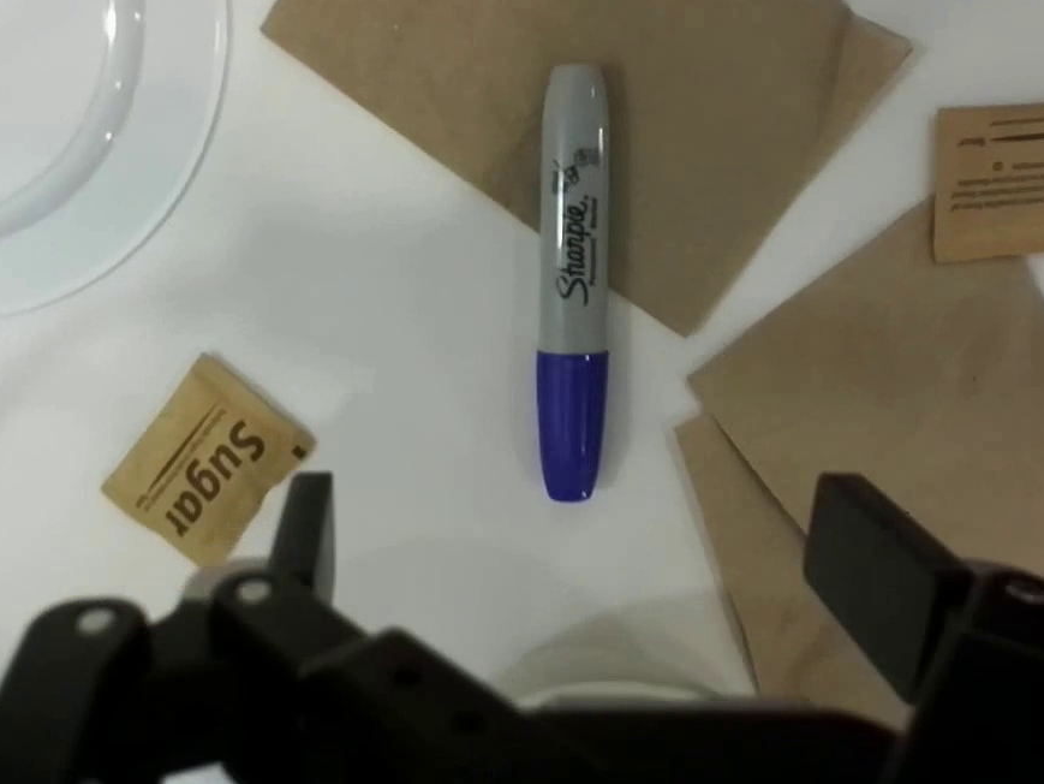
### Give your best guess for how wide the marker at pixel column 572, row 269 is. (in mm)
21 mm

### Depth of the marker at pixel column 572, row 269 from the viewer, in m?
0.273 m

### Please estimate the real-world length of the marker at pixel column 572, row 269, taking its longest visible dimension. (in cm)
13.7 cm

